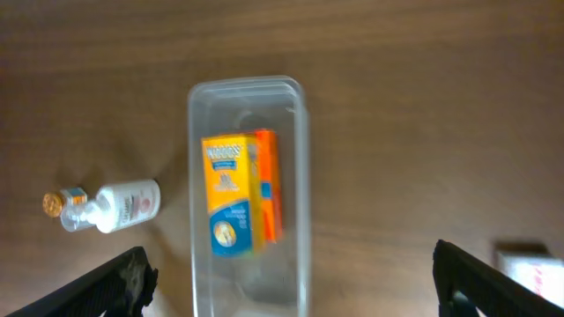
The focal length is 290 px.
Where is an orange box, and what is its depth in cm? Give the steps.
Pixel: (267, 153)
Endpoints: (265, 130), (274, 241)
Size in the image = sqrt((274 - 265)^2 + (241 - 130)^2) = 111 px
Physical size ≈ 14.7 cm
Depth = focal length * physical size / size in the image = 290 * 14.7 / 111 = 38.4 cm
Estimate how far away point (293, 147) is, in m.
0.402
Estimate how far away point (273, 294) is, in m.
0.414
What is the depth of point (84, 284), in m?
0.071
